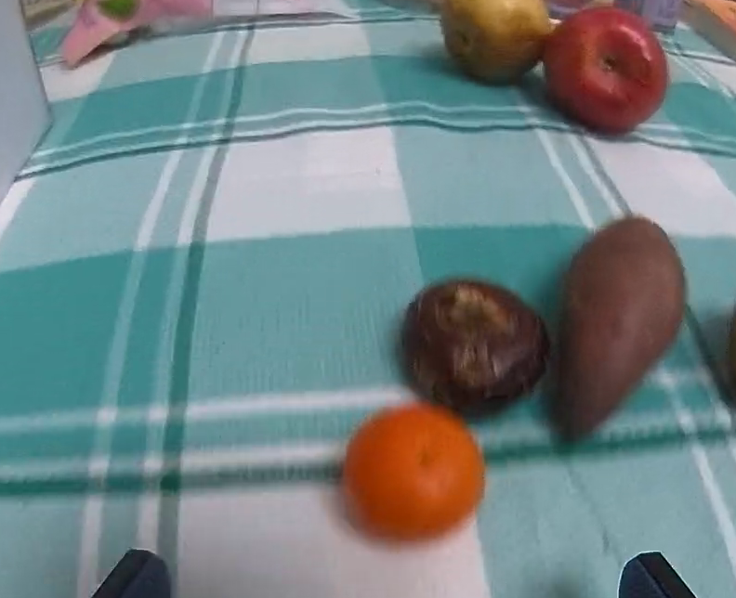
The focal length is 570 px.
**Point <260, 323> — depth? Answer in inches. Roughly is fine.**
Approx. 7 in.

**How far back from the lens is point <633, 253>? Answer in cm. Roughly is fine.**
Approx. 15 cm.

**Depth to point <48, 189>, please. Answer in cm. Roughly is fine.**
Approx. 25 cm.

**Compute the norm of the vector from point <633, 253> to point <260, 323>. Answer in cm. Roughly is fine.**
Approx. 12 cm.

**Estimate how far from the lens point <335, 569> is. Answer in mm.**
Approx. 126 mm.

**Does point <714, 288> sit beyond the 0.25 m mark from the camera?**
No.

